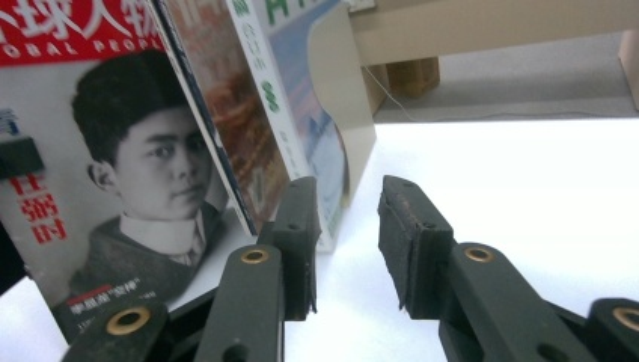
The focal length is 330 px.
distance from camera to the spot at x=502, y=62 (centimetres): 204
farther of the spot at x=157, y=104 and the spot at x=388, y=39: spot at x=388, y=39
est. distance the spot at x=591, y=18 to the spot at x=32, y=128 (centimetres): 163
the spot at x=32, y=128 depth (centimetres): 21
distance from camera to the spot at x=591, y=18 (centimetres): 119
